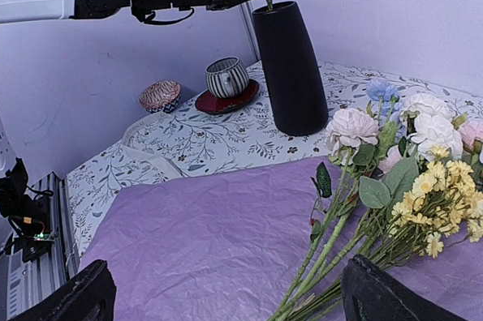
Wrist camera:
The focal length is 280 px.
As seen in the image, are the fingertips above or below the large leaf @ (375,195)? In the image, the fingertips are below the large leaf @ (375,195).
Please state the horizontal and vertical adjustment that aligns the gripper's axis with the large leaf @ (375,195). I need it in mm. Go 152 mm to the right and 73 mm down.
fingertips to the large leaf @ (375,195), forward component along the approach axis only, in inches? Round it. About 5 in, forward only.
